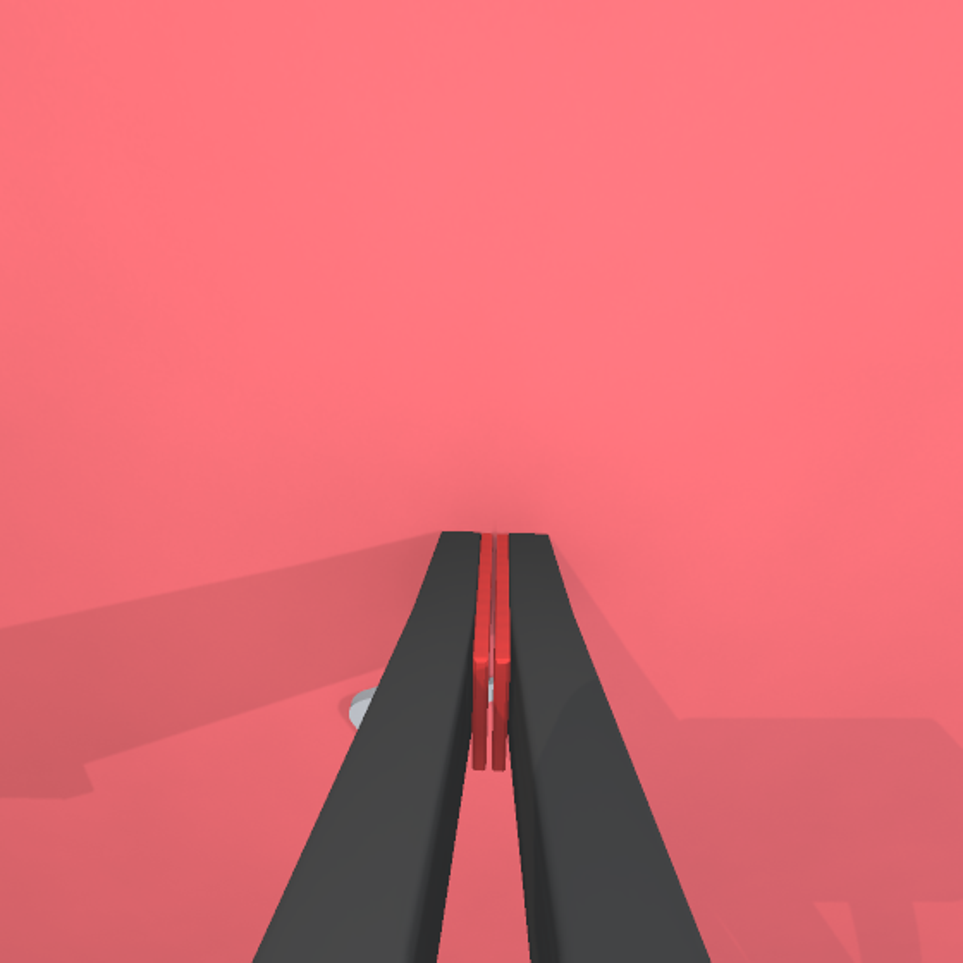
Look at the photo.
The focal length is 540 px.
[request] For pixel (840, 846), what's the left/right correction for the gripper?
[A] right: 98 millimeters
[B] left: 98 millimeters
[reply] A
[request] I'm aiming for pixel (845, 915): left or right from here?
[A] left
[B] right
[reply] B
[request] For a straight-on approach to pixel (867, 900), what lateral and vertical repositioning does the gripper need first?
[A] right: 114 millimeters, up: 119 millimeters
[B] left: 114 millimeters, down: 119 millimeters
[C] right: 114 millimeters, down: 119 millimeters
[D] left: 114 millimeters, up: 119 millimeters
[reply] C
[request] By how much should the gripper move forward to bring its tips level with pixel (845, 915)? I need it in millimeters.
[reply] 7 millimeters
